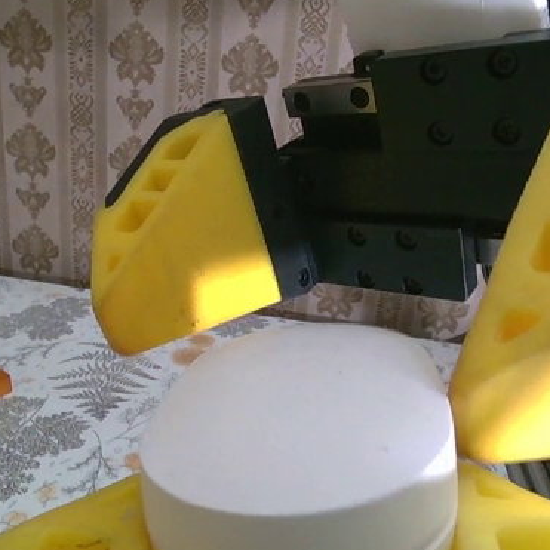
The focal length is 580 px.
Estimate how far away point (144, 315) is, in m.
0.132
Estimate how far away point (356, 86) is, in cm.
15.5
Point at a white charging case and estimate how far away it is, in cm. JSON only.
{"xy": [300, 454], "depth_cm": 7.2}
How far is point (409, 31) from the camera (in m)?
0.142
